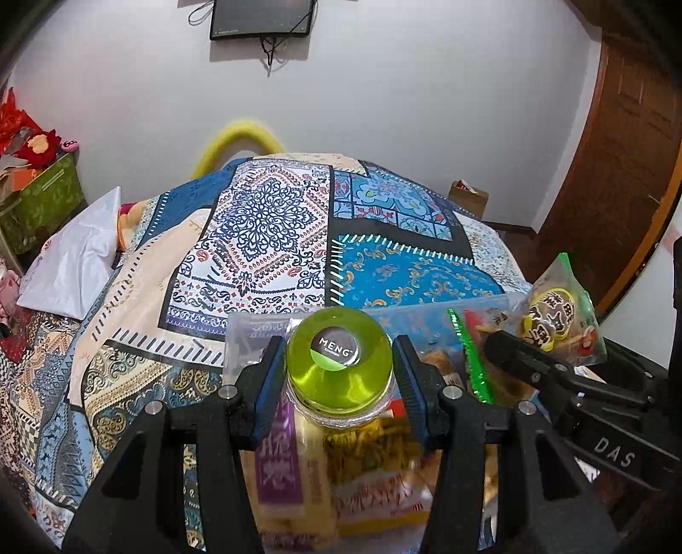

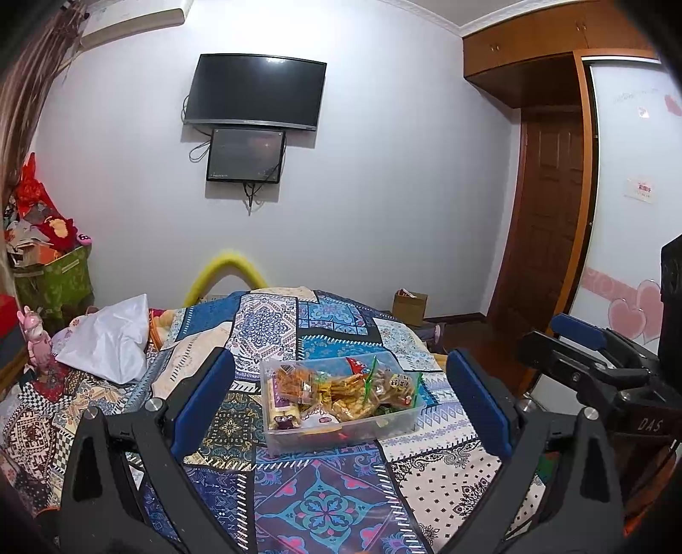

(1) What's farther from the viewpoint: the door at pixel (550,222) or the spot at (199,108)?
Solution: door at pixel (550,222)
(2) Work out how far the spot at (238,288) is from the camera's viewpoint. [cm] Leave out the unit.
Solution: 142.7
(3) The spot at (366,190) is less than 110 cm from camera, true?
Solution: No
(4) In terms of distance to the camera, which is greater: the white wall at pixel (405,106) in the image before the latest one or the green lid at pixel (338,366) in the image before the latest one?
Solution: white wall
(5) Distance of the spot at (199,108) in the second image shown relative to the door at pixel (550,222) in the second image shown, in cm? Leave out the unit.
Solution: 236.6
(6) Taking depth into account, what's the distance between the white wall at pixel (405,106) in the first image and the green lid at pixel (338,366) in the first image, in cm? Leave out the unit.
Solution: 124.1
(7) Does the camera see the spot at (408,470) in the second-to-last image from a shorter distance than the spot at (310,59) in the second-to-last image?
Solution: Yes
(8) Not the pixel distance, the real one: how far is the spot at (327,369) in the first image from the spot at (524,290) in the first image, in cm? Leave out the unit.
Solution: 34.4
